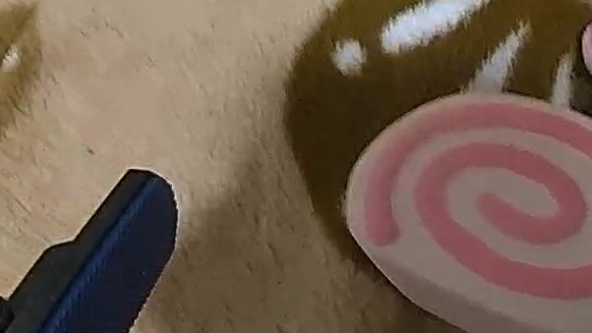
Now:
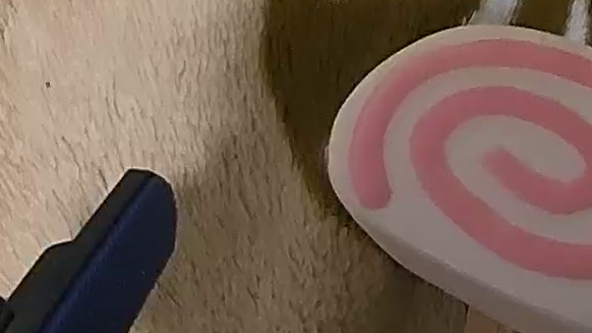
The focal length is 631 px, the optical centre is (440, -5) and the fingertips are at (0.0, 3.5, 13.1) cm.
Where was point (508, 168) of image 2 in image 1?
[498, 210]
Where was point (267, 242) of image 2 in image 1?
[293, 284]
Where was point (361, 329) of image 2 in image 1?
out of view
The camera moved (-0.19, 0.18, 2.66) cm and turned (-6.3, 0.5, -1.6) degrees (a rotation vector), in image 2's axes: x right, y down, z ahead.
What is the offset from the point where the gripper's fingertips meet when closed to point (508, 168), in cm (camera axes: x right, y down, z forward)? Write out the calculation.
Same point in image 1: (498, 210)
Lens distortion: too large to triangulate
Depth by eye: about 11.1 cm
Right of the camera: about 1.2 cm
Down from the camera: about 3.2 cm
From the fingertips = (right, down, depth) - fingertips = (1.2, 3.2, 11.1) - (0.0, 3.5, 13.1) = (1.2, -0.3, -2.0) cm
Between the fingers? yes
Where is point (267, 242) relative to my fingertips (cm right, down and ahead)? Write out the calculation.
Same point in image 1: (293, 284)
Lens distortion: too large to triangulate
Depth by eye: about 15.1 cm
Right of the camera: about -4.5 cm
Down from the camera: about 6.5 cm
From the fingertips = (right, down, depth) - fingertips = (-4.5, 6.5, 15.1) - (0.0, 3.5, 13.1) = (-4.5, 3.0, 2.0) cm
Between the fingers? no
